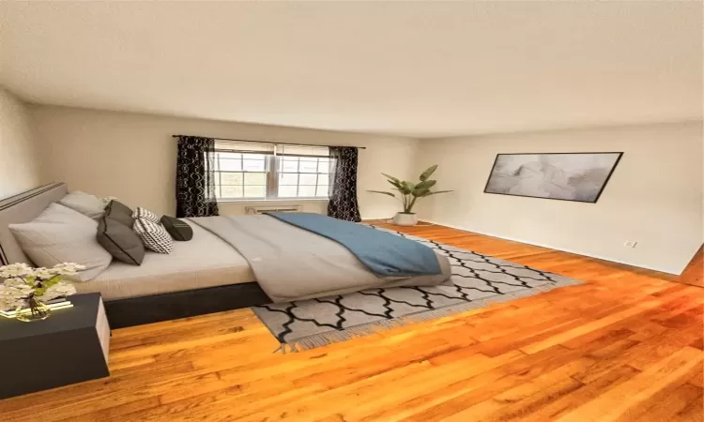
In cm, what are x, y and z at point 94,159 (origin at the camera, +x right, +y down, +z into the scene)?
(-353, -70, 445)

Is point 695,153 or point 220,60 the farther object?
point 695,153

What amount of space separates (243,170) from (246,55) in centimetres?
369

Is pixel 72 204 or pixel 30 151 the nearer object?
pixel 72 204

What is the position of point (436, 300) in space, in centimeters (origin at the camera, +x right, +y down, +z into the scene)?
(72, 76, 277)

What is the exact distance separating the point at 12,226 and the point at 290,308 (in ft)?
5.54

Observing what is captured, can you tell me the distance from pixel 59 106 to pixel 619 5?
5589 mm

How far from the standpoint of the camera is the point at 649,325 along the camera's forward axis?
250 centimetres

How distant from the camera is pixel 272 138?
5551 millimetres

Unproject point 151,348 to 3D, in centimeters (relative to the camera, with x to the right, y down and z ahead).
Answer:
(-116, 79, 188)

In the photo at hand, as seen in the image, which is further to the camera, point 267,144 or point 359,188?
point 359,188

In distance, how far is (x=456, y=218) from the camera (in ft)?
21.4

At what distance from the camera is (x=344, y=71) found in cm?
229

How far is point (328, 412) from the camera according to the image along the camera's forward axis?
57.9 inches

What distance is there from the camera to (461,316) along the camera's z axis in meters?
2.51

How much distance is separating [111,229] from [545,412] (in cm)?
268

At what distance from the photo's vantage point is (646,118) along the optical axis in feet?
11.9

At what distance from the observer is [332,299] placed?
2666 millimetres

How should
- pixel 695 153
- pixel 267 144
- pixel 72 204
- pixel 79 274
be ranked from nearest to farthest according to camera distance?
1. pixel 79 274
2. pixel 72 204
3. pixel 695 153
4. pixel 267 144

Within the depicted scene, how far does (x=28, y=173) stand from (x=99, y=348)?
11.1 ft

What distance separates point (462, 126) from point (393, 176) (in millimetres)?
2435

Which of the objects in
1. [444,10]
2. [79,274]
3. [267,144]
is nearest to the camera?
[444,10]

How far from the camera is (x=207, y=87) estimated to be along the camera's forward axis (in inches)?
113
